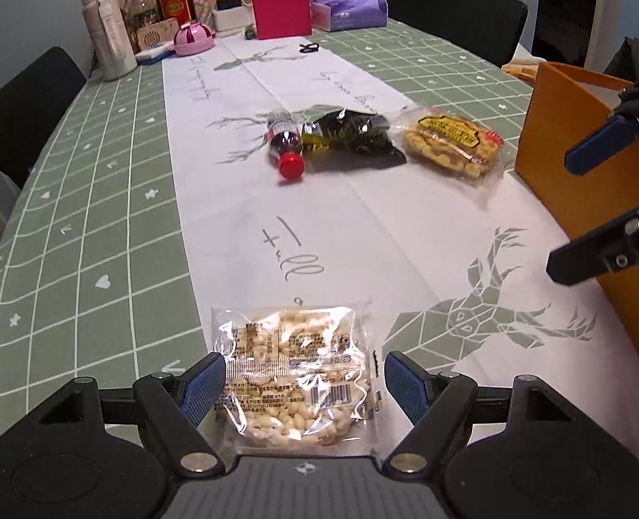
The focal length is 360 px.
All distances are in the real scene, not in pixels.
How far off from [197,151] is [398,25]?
2.079 feet

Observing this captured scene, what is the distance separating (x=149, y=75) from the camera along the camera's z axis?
566mm

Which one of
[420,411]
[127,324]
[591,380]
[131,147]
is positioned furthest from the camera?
[131,147]

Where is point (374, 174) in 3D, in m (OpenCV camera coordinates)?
(0.047, -0.073, 0.295)

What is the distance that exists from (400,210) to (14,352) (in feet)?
1.065

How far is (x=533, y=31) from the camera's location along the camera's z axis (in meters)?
1.062

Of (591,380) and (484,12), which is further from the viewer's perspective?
(484,12)

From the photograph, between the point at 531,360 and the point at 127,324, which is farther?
the point at 127,324

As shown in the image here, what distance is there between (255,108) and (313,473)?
1.357 ft

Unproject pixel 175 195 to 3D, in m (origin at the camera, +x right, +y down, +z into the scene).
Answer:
(-0.127, -0.058, 0.295)

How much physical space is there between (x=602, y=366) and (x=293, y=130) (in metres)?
0.305

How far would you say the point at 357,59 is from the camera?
0.507 meters

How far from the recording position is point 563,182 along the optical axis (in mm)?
234

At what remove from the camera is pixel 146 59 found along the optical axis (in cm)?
62.1

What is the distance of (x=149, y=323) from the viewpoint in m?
0.210

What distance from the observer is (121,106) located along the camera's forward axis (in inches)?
18.61

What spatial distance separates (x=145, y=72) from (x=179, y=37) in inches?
4.04

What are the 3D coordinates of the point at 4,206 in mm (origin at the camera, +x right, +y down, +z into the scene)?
(-1124, -209, 894)

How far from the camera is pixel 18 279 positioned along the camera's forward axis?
0.797ft

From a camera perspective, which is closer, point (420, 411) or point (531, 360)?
point (420, 411)

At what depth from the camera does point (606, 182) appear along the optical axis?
0.611ft

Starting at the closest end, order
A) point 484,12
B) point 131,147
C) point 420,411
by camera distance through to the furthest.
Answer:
1. point 420,411
2. point 131,147
3. point 484,12

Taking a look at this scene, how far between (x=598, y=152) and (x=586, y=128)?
0.066 metres
